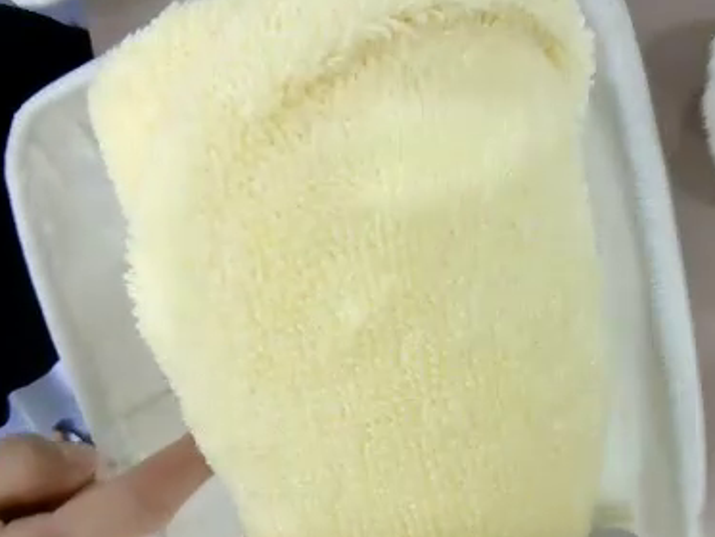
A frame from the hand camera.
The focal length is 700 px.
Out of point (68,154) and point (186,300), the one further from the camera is point (68,154).
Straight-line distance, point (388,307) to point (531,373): two centimetres.
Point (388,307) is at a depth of eight centimetres.
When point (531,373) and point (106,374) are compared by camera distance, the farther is point (106,374).
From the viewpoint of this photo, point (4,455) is nineteen centimetres away.
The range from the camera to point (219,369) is nine centimetres.
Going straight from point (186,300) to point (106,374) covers twenty centimetres.
